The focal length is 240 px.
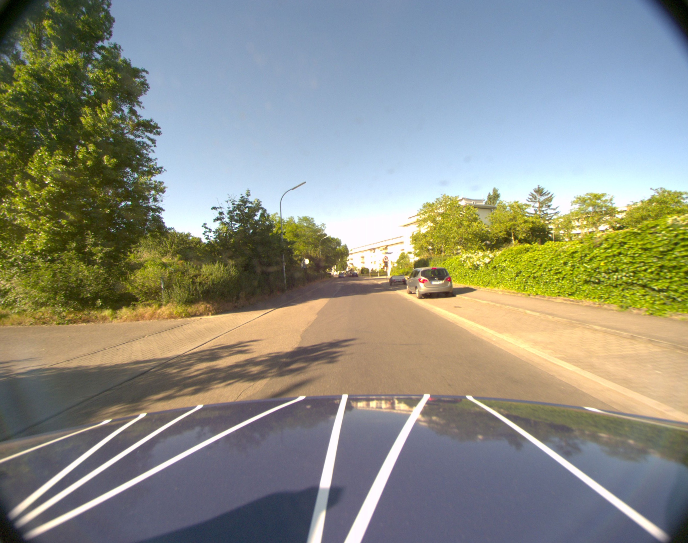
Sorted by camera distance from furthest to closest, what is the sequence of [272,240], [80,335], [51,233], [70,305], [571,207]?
[571,207]
[272,240]
[70,305]
[51,233]
[80,335]

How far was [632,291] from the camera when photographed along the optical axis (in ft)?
20.1

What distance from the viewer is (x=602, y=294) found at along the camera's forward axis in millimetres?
6791

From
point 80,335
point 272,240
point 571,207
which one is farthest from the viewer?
point 571,207

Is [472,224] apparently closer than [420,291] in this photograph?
No

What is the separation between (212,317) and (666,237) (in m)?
13.5

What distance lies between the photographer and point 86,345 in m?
6.46

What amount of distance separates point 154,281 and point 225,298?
2673mm

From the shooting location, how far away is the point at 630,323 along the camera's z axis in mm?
5376

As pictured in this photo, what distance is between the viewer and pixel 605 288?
6.70 meters

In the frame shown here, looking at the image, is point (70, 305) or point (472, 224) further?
point (472, 224)

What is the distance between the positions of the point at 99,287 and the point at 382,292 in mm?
14737

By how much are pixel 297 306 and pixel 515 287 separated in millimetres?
10350

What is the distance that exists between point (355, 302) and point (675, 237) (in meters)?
9.76

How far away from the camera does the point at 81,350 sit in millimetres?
6085

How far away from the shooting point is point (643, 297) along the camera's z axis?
591 cm

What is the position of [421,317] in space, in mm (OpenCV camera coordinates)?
(2524, 1445, 8050)

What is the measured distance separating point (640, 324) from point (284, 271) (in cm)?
1876

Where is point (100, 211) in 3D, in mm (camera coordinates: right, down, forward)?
(-10575, -2688, 10428)

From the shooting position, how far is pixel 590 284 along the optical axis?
23.9ft

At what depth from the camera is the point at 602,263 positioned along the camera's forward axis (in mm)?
6572

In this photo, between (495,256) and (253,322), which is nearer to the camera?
(253,322)

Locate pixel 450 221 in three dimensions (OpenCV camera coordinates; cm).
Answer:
(1676, -845, 3863)
